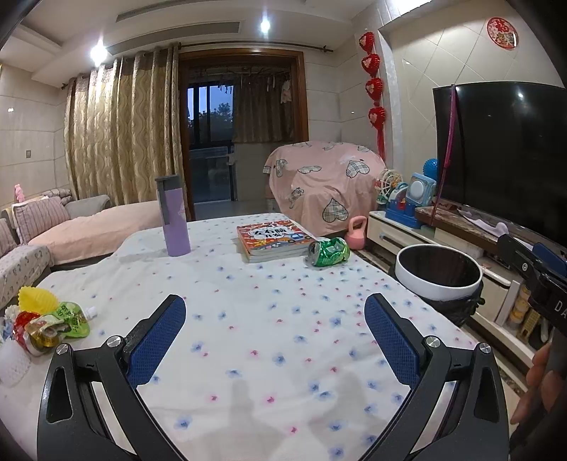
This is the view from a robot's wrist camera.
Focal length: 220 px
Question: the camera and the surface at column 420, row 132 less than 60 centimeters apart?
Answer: no

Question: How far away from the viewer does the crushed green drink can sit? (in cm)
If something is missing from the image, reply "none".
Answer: Around 44.7 centimeters.

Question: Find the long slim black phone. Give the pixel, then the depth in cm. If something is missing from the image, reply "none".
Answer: none

